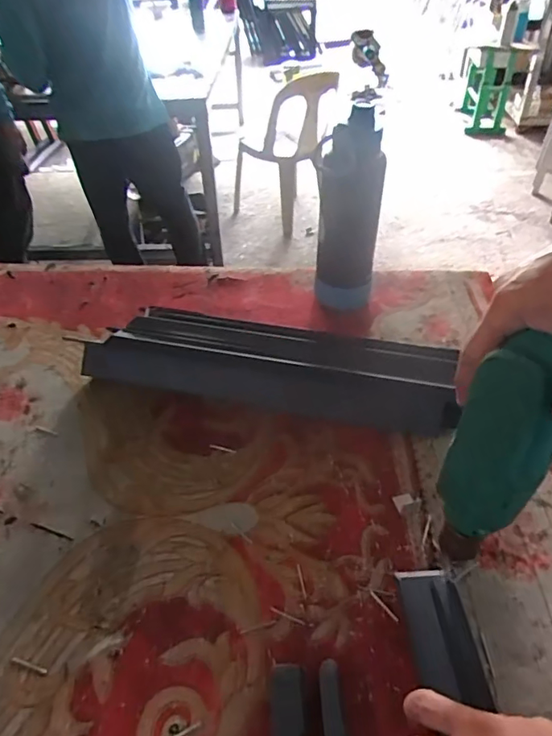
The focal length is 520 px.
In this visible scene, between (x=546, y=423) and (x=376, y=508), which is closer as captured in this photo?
(x=546, y=423)

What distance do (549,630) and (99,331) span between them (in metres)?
0.693

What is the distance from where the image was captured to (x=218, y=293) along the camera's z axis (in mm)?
888

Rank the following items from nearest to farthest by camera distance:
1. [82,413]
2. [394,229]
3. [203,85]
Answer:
[82,413] < [203,85] < [394,229]

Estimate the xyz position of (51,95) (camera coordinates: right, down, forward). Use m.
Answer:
(-0.767, -0.932, 1.782)

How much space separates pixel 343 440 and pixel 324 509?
0.339 ft

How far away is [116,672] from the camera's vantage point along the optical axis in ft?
1.487

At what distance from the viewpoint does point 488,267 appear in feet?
8.086

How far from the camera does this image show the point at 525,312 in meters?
0.327

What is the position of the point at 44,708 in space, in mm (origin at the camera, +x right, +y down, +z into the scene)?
(-192, 283, 433)

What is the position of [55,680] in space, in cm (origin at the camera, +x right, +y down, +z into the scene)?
(-19.0, 26.9, 44.8)

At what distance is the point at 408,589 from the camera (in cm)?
50.2

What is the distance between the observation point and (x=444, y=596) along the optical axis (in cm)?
49.6

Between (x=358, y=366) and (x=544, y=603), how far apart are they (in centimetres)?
30.3

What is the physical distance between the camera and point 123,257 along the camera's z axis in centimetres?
218.3

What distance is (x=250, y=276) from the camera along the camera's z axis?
0.920 m

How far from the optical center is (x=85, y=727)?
1.385 ft

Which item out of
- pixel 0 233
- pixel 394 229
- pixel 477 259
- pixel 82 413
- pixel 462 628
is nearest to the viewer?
pixel 462 628

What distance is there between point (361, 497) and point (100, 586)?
28.5cm

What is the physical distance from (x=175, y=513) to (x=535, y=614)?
369 mm

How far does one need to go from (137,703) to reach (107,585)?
0.367ft

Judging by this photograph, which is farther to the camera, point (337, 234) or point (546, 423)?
point (337, 234)

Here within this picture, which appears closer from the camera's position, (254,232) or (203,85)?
(203,85)
